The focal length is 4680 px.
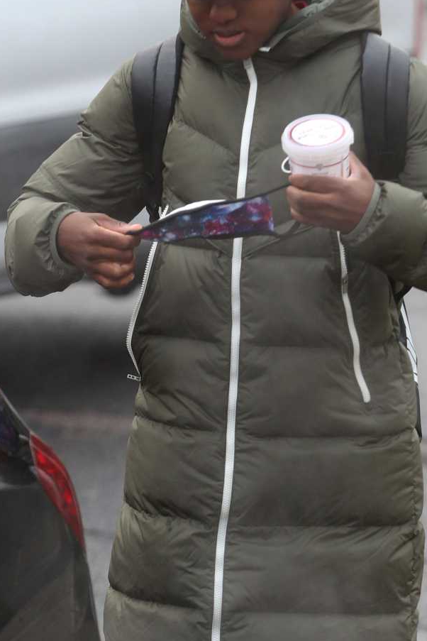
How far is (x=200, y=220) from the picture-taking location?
680cm

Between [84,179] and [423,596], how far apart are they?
454 centimetres

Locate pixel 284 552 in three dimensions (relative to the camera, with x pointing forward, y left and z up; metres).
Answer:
(7.05, -0.11, -0.35)

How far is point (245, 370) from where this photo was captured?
7.00m

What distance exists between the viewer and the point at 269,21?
692cm

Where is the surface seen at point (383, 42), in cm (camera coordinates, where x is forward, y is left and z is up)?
(714, -26, 42)

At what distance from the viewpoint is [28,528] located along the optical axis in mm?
6502

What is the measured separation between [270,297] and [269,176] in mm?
180

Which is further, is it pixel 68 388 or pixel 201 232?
pixel 68 388

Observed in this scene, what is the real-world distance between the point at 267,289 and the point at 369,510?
390mm

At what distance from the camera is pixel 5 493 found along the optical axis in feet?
21.0

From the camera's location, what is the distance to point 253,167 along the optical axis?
6.98 metres

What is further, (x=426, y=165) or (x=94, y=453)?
(x=94, y=453)

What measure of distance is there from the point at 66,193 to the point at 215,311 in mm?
437

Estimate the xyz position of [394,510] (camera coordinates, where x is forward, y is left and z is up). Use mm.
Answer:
(7122, -275, -288)

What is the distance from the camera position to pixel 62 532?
675 centimetres

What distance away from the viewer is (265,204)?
6.73 meters

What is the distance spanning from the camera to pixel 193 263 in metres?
7.01

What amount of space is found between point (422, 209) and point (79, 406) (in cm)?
871

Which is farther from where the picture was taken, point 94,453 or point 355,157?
point 94,453

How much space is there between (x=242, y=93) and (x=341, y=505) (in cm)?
64
